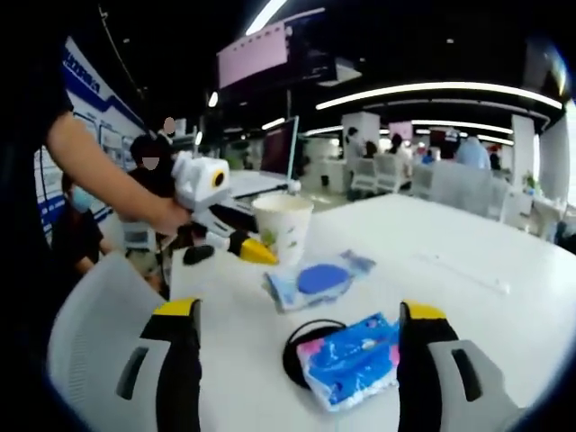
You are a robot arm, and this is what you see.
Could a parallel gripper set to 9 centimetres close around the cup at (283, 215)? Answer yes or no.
Yes

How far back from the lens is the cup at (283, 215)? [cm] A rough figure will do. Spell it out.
Twenty-one centimetres

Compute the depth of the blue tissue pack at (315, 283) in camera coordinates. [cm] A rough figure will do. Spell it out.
Thirty-six centimetres

